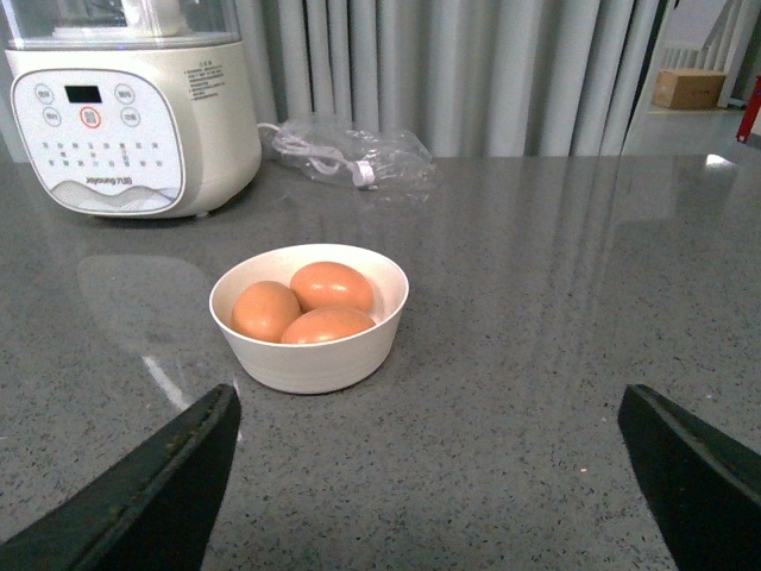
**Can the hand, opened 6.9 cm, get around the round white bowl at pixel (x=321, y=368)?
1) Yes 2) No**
2) No

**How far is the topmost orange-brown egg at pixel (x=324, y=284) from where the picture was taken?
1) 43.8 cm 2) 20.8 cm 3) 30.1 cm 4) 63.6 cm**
3) 30.1 cm

